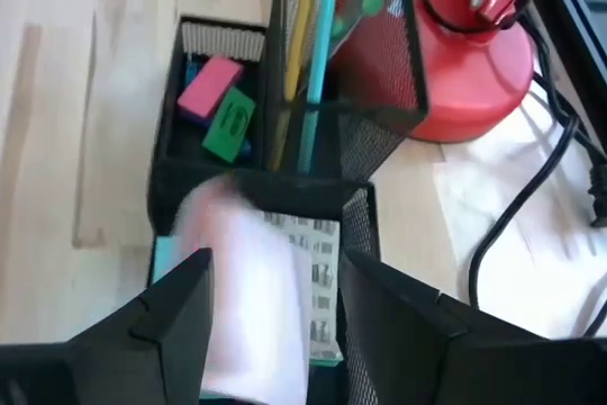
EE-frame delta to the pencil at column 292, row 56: Right by 0.9 centimeters; up by 5.8 centimeters; forward by 9.2 centimeters
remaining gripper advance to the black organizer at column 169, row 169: 6.4 centimeters
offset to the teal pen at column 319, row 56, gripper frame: Right by 2.1 centimeters; up by 5.8 centimeters; forward by 8.6 centimeters
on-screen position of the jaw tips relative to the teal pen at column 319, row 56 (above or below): Below
